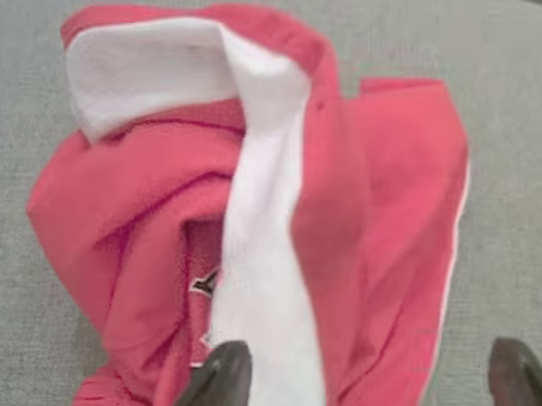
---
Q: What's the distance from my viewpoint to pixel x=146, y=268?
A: 8.2 inches
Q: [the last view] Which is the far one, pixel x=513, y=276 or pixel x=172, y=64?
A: pixel x=513, y=276
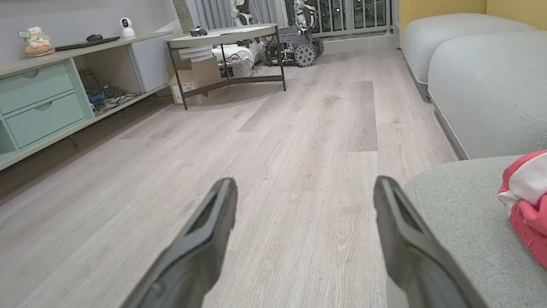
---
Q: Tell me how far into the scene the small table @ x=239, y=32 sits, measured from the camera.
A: 87.6 inches
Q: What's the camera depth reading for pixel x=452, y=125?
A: 46.7 inches
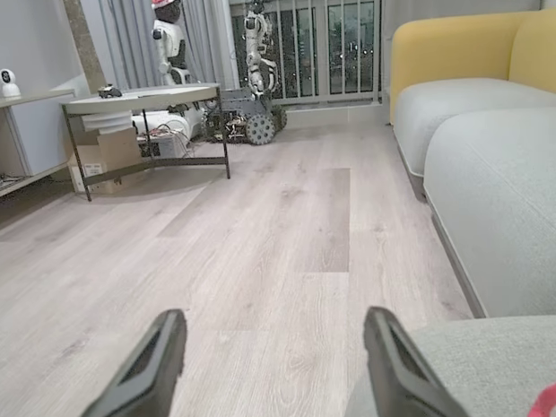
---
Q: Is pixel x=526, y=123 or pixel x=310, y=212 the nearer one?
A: pixel x=526, y=123
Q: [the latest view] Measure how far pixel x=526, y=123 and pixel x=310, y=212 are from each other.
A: 32.0 inches
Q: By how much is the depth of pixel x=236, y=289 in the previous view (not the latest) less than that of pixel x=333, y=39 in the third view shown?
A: 118.7 inches
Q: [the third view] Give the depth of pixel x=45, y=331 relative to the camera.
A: 44.6 inches
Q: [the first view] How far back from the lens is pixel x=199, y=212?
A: 8.0 inches
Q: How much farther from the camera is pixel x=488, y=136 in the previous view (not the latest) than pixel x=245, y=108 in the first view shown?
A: 24.5 inches
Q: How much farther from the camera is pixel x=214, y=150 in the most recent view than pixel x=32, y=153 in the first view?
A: 113.2 inches
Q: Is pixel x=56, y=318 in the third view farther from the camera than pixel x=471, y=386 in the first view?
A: yes
